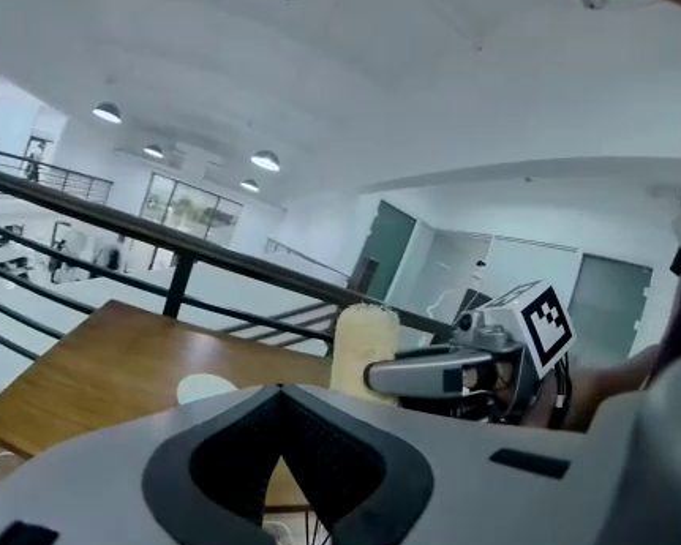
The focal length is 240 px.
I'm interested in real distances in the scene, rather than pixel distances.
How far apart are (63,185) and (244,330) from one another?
5.889 metres

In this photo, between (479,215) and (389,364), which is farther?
(479,215)

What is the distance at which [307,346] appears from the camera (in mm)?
2671

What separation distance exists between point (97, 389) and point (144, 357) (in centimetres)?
16.0

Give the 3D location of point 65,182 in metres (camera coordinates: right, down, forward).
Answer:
(-6.184, -2.129, 2.994)

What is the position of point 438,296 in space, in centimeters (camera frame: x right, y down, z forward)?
(162.1, 39.0, 398.5)

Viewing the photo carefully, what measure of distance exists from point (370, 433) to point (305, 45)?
143.24 inches

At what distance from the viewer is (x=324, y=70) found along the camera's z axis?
2.678 m

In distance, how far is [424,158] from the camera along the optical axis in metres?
2.212

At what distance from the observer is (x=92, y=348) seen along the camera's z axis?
0.351m

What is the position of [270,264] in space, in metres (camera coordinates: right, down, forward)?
(-0.261, -0.029, 0.878)

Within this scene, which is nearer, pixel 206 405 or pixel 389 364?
pixel 206 405

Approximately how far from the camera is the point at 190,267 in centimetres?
74.7

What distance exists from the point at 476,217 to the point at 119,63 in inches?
261.16

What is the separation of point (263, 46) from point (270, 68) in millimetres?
405

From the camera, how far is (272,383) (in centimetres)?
63.9

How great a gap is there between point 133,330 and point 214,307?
337 mm

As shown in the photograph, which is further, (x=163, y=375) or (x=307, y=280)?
(x=307, y=280)

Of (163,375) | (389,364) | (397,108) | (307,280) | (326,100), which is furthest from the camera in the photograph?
(326,100)

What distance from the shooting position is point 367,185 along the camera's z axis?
303.2cm

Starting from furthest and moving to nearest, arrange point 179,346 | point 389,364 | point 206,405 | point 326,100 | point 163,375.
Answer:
point 326,100, point 179,346, point 163,375, point 389,364, point 206,405

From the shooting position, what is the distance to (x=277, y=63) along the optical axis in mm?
2615

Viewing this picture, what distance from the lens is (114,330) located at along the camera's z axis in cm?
45.0
